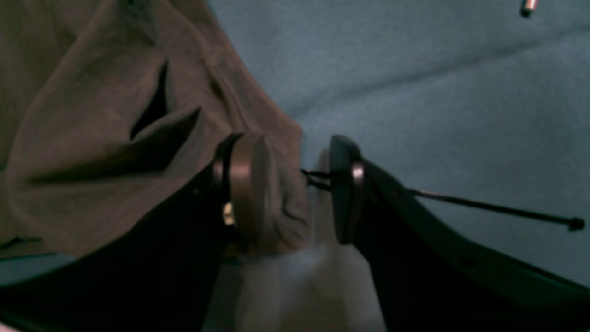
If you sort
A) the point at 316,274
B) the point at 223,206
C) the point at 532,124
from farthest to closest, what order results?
the point at 316,274 → the point at 532,124 → the point at 223,206

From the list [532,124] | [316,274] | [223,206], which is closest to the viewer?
[223,206]

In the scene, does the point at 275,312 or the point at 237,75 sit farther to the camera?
the point at 275,312

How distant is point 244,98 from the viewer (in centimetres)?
11.8

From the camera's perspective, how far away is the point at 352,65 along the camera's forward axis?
0.384 feet

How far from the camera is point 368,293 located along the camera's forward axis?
0.14m

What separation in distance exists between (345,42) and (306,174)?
64 millimetres

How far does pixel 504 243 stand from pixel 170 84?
0.18m

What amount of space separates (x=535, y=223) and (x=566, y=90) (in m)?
0.06

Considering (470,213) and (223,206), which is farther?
(470,213)

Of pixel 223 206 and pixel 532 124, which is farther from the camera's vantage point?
pixel 532 124

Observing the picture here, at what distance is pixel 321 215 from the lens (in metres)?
0.13

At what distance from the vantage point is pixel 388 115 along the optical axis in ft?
0.39

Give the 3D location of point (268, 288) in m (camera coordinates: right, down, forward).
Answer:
(-0.017, 0.076, 0.157)

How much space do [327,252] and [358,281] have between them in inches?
0.95

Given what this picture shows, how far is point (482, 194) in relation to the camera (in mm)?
118

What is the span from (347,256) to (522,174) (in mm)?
91

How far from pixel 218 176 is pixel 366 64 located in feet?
0.27

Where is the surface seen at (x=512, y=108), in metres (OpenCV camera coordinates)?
(0.093, -0.025, 0.107)

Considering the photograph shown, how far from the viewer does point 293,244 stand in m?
0.14

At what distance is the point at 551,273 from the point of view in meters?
0.12

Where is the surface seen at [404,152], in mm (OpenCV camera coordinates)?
(52, -7, 121)

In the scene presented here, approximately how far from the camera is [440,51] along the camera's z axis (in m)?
0.11
